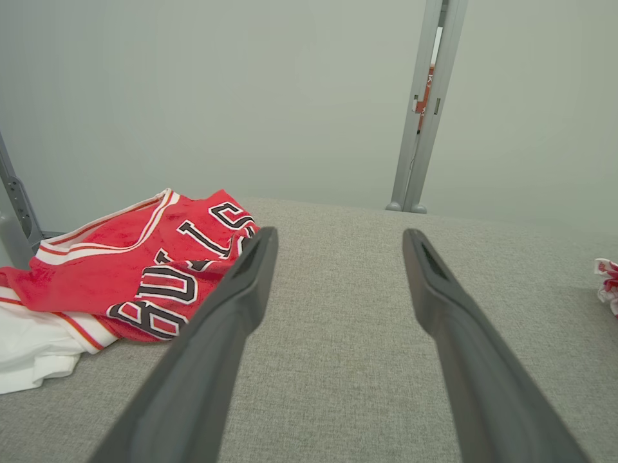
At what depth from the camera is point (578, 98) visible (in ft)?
2.03

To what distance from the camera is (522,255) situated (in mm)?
361

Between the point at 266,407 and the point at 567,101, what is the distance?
2.701 feet

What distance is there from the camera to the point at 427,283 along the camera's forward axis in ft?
0.26

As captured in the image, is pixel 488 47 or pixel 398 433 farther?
pixel 488 47

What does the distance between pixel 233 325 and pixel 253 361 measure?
176 millimetres

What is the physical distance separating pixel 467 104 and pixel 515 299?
52.1cm

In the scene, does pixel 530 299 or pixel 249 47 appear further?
pixel 249 47

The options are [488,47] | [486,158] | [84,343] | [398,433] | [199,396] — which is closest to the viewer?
[199,396]

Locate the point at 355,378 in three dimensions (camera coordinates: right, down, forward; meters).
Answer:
(0.033, 0.105, 0.224)

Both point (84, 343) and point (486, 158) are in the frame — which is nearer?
point (84, 343)

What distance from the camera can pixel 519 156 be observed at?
2.276 ft

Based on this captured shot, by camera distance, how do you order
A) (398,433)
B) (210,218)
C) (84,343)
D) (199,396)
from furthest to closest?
(210,218) > (84,343) > (398,433) > (199,396)

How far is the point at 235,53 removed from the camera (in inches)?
25.37

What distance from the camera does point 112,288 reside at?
256 millimetres

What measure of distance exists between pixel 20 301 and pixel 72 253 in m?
0.05

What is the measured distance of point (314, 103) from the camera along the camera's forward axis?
2.238 ft

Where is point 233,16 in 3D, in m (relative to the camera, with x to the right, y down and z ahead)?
(-0.150, -0.427, 0.611)

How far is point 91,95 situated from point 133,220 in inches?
21.33

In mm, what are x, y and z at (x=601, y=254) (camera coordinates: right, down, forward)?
(381, 31, 376)

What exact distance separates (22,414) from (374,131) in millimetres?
691

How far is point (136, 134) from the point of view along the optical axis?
0.74 metres

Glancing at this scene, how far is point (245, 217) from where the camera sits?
294 mm
